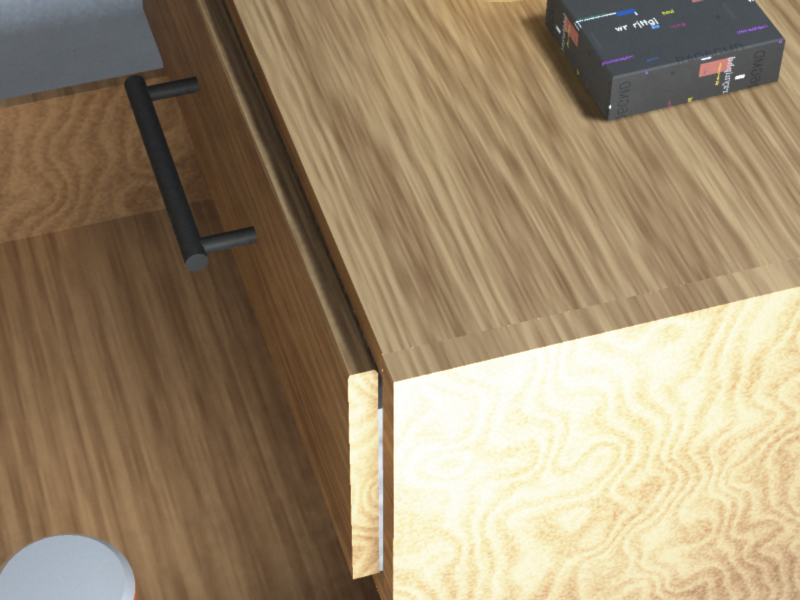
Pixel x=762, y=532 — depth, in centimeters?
86.8
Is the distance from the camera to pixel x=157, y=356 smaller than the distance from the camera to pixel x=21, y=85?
Yes.
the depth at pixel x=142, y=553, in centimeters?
102.7
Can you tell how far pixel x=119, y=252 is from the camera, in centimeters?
118.7
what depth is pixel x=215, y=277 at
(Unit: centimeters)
117.2
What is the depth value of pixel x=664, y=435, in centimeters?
79.2
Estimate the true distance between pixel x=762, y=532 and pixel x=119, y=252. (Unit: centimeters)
48.3
